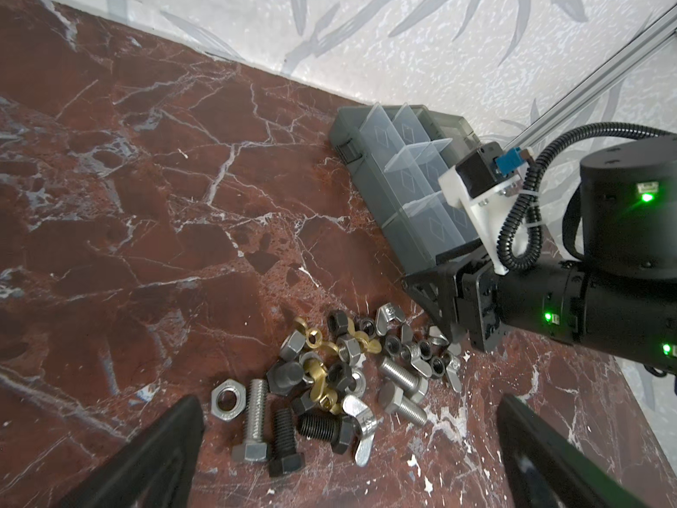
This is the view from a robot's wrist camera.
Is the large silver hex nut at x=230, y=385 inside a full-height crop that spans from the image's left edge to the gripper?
Yes.

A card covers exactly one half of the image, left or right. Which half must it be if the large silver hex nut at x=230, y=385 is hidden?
Left.

